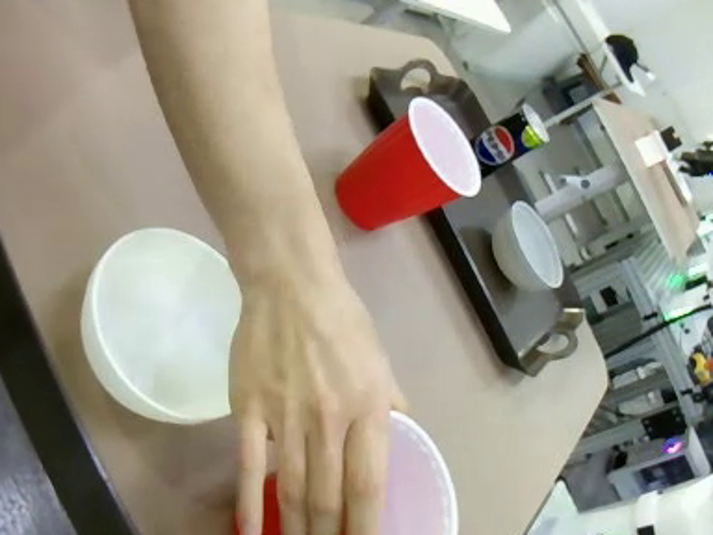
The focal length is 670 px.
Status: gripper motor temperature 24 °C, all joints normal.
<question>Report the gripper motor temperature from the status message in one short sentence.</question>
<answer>The gripper motor temperature is 24 °C.</answer>
<question>What's farther from the viewpoint: pixel column 429, row 147 or pixel column 637, row 394?</question>
<answer>pixel column 637, row 394</answer>
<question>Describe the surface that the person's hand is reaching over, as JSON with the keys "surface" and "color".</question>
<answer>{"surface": "table", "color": "light brown"}</answer>
<question>Judging by depth only, is pixel column 654, row 158 nearer to the viewer than the white bowl located at column 160, row 326?</question>
<answer>no</answer>
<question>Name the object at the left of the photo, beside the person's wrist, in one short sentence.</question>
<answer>It is a white bowl.</answer>
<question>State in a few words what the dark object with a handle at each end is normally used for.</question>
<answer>Carrying food and drinks</answer>
